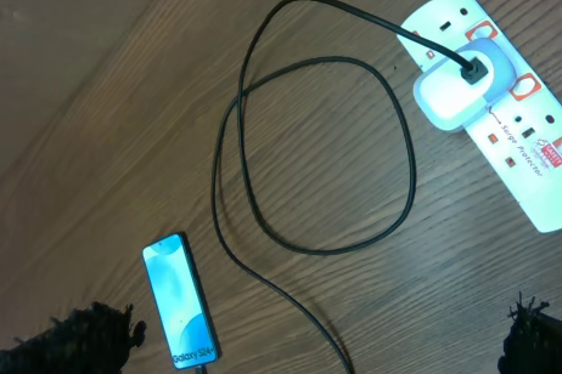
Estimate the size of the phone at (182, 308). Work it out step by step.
Real span: about 15.6 cm
Endpoints: (162, 239), (198, 364)
Apparent span = sqrt((198 - 162)^2 + (364 - 239)^2) = 130 px
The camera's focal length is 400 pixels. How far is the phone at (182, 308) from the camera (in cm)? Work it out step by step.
Depth = focal length * real span / apparent span = 400 * 15.6 / 130 = 48.0 cm
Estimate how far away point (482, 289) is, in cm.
33.5
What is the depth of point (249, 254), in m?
0.441
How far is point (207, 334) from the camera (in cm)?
45.8
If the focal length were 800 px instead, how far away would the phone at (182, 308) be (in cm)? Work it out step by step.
Depth = focal length * real span / apparent span = 800 * 15.6 / 130 = 96.0 cm
